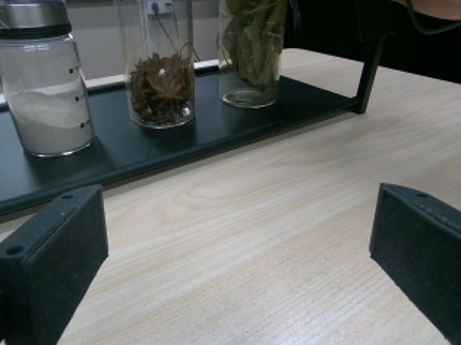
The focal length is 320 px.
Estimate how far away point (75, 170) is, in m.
0.235
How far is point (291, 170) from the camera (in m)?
0.247
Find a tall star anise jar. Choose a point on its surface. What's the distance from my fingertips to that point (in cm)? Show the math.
Where the fingertips would meet: at (242, 194), depth ≈ 11.2 cm
Tall star anise jar: at (154, 19), depth ≈ 24.6 cm
Forward = object depth - fingertip depth = 24.6 - 11.2 = 13.4 cm
Right of the fingertips ≈ -5.5 cm
Down from the fingertips ≈ -12.8 cm
Total distance = √(forward² + right² + down²) = √(13.4² + (-5.5)² + (-12.8)²) = 19.3 cm
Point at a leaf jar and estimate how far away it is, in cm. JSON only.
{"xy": [250, 35], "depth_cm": 29.5}
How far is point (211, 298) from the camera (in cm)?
15.0
